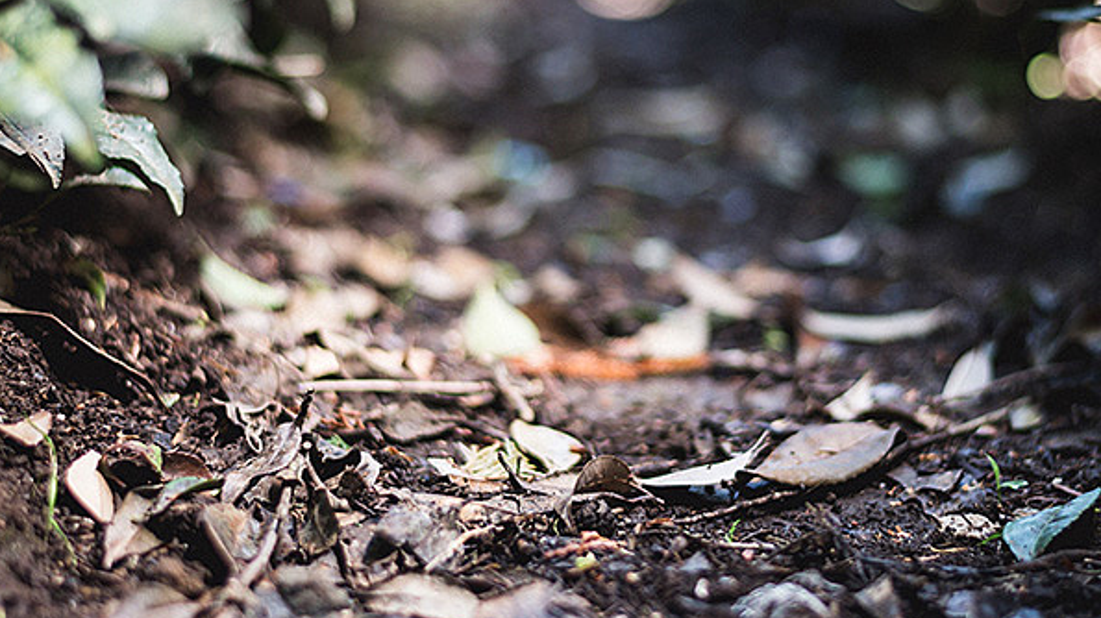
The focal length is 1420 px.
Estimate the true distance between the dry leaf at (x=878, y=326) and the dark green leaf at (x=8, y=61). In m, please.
About 0.374 m.
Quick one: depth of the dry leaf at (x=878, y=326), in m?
Its depth is about 0.590 m.
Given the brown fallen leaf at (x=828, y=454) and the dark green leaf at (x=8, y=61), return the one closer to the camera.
The dark green leaf, it seems.
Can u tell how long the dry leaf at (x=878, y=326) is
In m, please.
Somewhere around 0.063 m.
